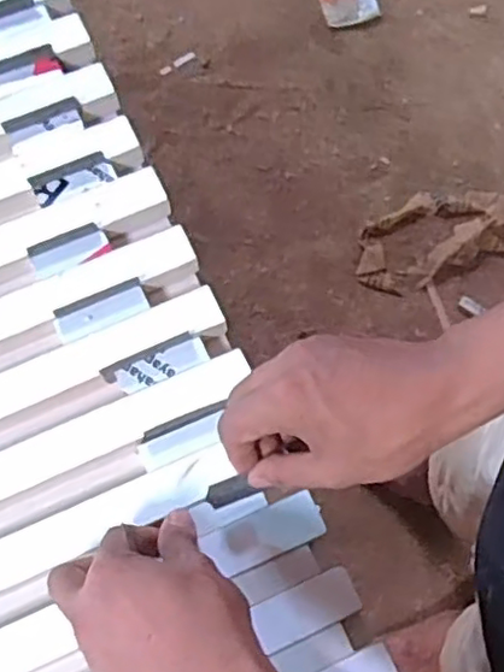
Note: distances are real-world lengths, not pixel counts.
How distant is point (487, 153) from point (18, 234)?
137.8 cm

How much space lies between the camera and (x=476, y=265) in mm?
1537

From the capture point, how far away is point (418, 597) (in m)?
1.296

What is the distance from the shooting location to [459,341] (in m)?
0.370

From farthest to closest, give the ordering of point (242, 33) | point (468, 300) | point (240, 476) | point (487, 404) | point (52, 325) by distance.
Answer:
1. point (242, 33)
2. point (468, 300)
3. point (52, 325)
4. point (240, 476)
5. point (487, 404)

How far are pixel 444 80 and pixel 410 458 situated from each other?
156.8 cm

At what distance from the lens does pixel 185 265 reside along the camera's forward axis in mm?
533

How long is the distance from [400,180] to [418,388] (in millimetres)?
1346

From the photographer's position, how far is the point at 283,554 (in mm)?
448

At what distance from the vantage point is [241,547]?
0.453 metres

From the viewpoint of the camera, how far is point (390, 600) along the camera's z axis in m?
1.297

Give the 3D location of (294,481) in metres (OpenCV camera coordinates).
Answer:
(0.024, 0.080, 0.403)

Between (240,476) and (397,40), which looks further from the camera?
(397,40)

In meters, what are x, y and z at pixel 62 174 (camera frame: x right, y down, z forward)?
(-0.135, -0.115, 0.555)

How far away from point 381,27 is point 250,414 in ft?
5.457

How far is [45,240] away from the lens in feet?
1.773

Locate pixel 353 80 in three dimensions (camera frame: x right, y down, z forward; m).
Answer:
(0.235, -0.581, 1.760)

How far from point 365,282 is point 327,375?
3.910 ft

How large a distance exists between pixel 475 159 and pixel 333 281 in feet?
1.487

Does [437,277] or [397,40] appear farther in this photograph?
[397,40]

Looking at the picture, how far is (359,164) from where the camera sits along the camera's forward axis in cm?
166.4

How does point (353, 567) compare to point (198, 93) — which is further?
point (198, 93)

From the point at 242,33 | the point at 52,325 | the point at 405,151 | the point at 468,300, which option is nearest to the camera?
the point at 52,325
